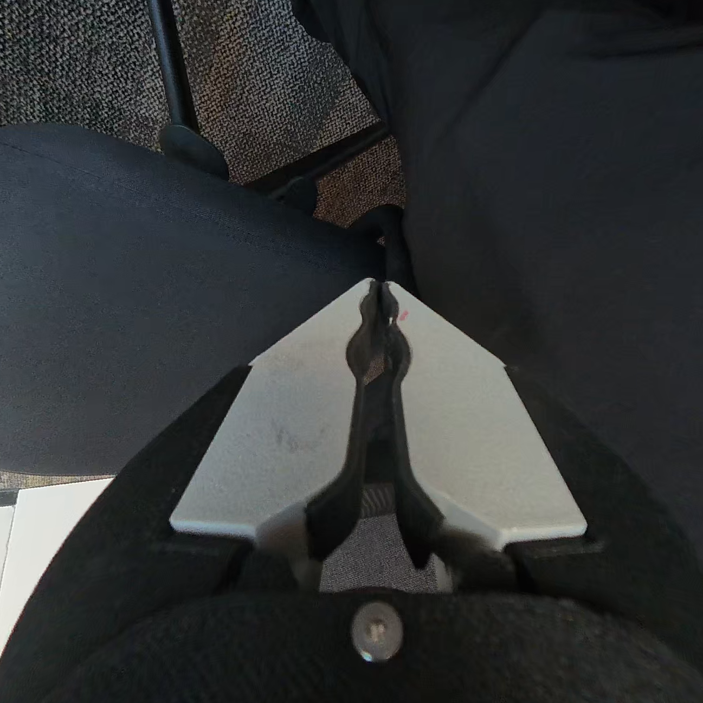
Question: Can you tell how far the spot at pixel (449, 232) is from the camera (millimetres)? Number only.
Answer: 217

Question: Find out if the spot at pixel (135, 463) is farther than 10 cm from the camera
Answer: No

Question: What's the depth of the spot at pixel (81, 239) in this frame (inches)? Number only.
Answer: 12.5

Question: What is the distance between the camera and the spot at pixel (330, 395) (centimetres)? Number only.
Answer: 8.9

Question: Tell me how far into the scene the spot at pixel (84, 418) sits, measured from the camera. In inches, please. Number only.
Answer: 19.5

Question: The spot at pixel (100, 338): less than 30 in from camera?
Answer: Yes

